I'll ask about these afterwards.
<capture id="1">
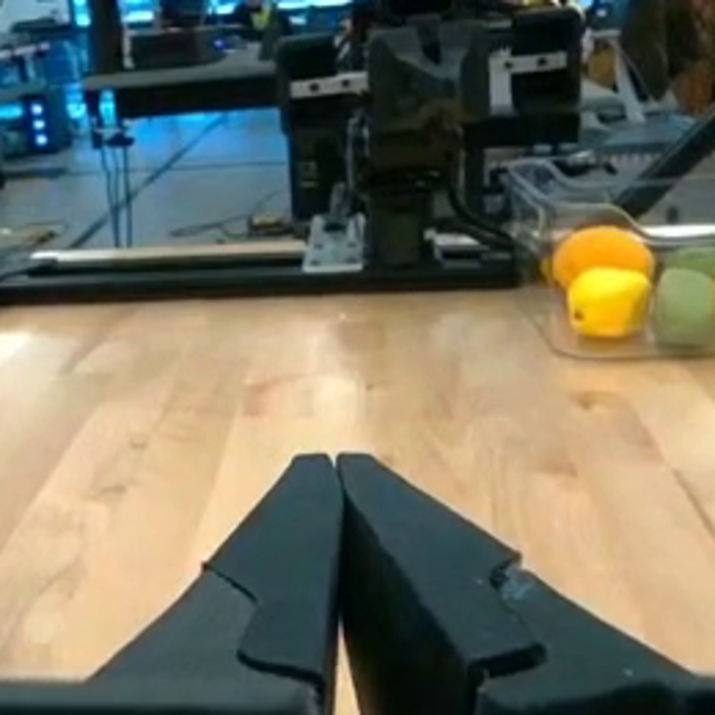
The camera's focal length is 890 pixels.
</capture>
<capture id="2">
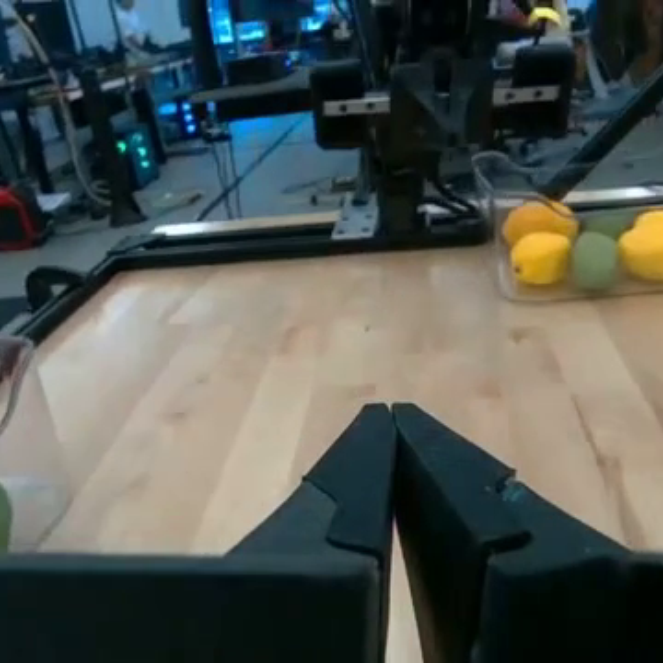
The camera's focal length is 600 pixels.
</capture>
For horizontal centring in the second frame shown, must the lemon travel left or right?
left
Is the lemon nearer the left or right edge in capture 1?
right
